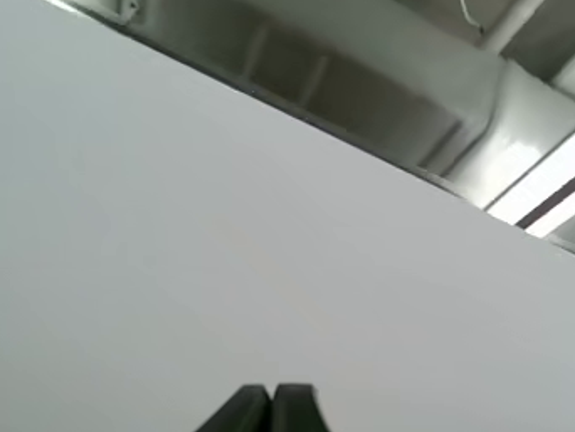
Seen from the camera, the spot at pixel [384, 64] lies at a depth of 74.9 inches.
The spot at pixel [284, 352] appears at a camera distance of 19.7 inches.
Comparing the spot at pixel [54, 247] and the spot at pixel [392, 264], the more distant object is the spot at pixel [392, 264].
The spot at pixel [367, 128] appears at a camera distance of 82.6 inches.
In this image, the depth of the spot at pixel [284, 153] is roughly 22.9 inches.
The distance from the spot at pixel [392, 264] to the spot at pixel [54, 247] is 10.6 inches.
